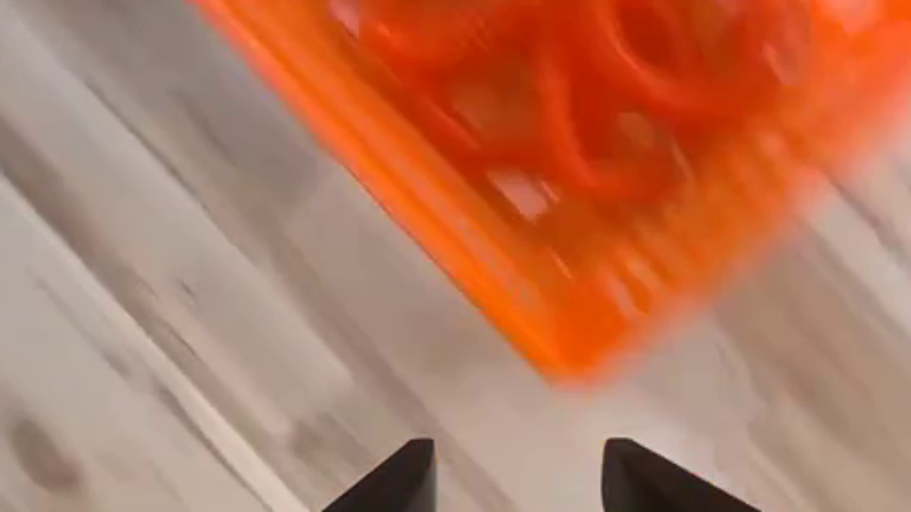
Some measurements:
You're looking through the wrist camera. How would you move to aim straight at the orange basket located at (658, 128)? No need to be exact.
Right 0.04 metres, up 0.05 metres.

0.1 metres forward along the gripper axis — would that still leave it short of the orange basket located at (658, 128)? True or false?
False.

